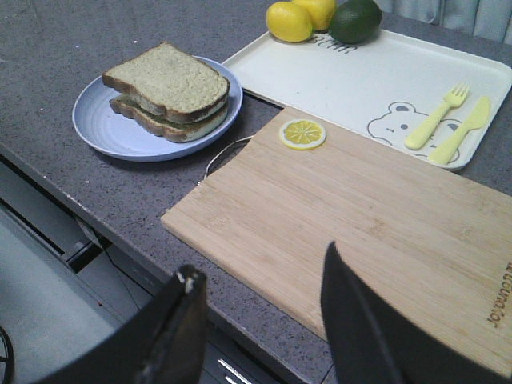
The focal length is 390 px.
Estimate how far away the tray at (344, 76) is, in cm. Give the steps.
Actual size ≈ 37.8 cm
Edge pixels: (263, 35), (491, 122)
Size in the image = √((491 − 263)² + (122 − 35)²) = 244 px
Depth = focal length × actual size ÷ size in the image = 390 × 37.8 ÷ 244 = 60.4 cm
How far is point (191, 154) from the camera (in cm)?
50.1
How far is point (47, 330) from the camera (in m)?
1.25
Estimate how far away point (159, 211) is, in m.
0.44
